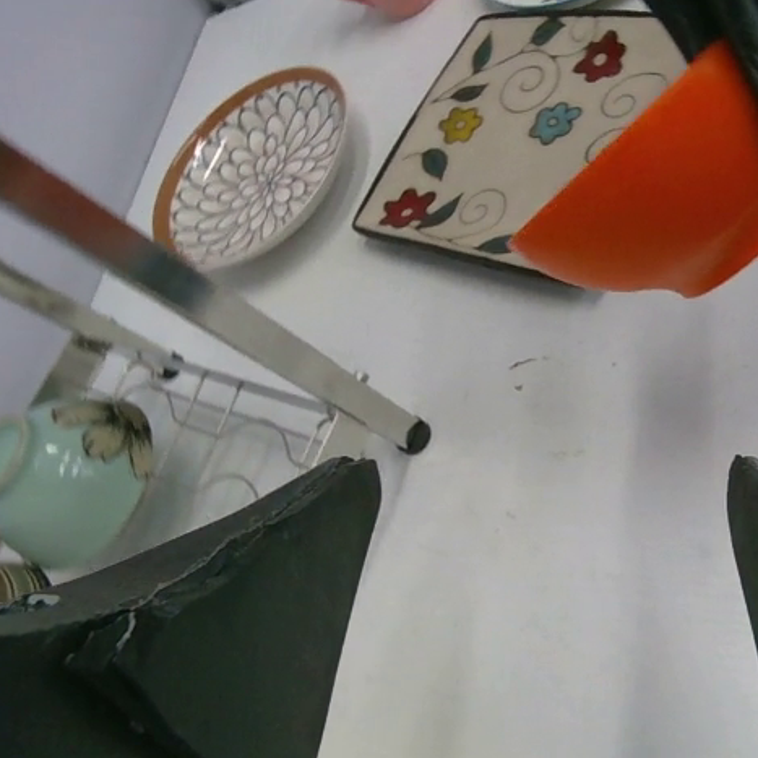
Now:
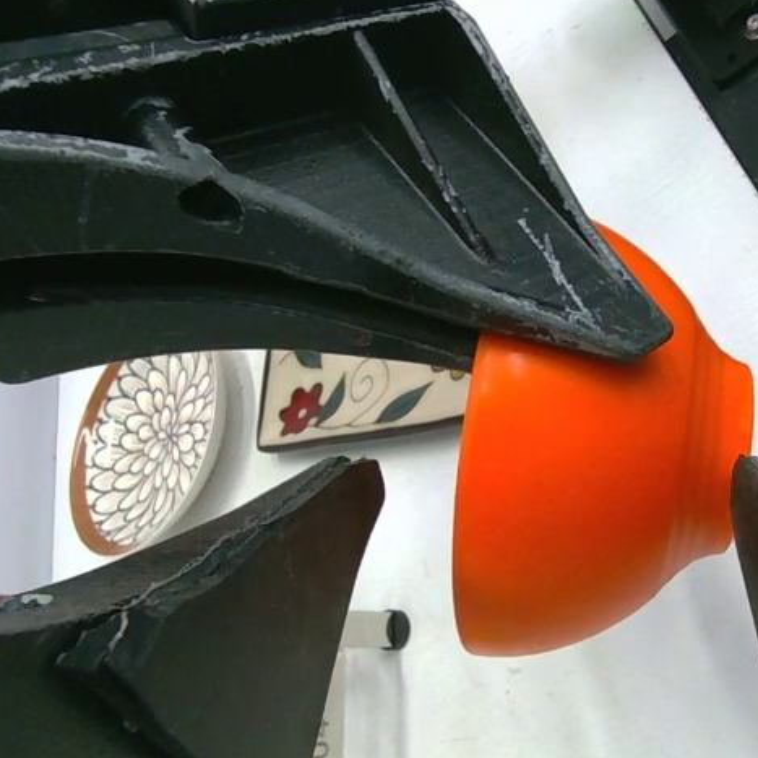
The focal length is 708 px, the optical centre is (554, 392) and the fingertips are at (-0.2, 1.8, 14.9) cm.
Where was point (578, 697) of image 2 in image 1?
[560, 560]
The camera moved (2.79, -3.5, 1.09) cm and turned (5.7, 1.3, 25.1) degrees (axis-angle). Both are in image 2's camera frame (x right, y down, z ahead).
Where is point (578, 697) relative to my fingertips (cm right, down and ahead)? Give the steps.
Match in image 1: (560, 560)
Lens distortion: small
With the camera's turn undone = (560, 560) rotated by (-5.7, -1.3, -25.1) degrees = (632, 618)
Shift in y = 618 − 697 = -79 px
Pixels from centre = 618 − 392 = 226 px
Depth = (focal length × move down − pixels from centre × move ahead) / shift = (708 × (-3.5) − 226 × 1.09) / (-79) = (-2478 − 246.34) / (-79) = -2724.34 / (-79) = 34.5 cm
Right of the camera = (x − centre x) × depth / focal length = (578 − 554) × 34.5 / 708 = 1.2 cm
Down from the camera = (y − centre y) × depth / focal length = (697 − 392) × 34.5 / 708 = 14.9 cm
From the fingertips = (right, down, depth) − fingertips = (1.2, 14.9, 34.5) − (-0.2, 1.8, 14.9) = (1.4, 13.1, 19.6) cm
Between the fingers? no
